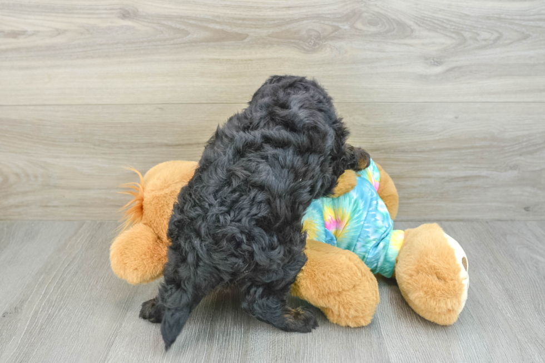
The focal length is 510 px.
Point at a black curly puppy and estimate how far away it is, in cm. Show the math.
Pixel: (253, 207)
Edge pixels: (167, 347), (316, 82)
Apparent size = √((316 − 167)² + (347 − 82)²) = 304 px
Physical size ≈ 31.3 cm
Distance from the camera = focal length × physical size ÷ apparent size = 510 × 31.3 ÷ 304 = 52.5 cm
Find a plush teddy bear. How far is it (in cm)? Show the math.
Pixel: (327, 232)
Edge pixels: (127, 215), (466, 268)
Apparent size = √((466 − 127)² + (268 − 215)²) = 343 px
Physical size ≈ 39.9 cm
Distance from the camera = focal length × physical size ÷ apparent size = 510 × 39.9 ÷ 343 = 59.3 cm
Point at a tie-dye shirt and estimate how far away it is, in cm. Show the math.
Pixel: (357, 223)
Edge pixels: (321, 198), (395, 258)
Apparent size = √((395 − 321)² + (258 − 198)²) = 95 px
Physical size ≈ 11.7 cm
Distance from the camera = focal length × physical size ÷ apparent size = 510 × 11.7 ÷ 95 = 62.8 cm
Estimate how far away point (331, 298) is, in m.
0.566
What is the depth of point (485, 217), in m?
0.826
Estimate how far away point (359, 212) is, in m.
0.622
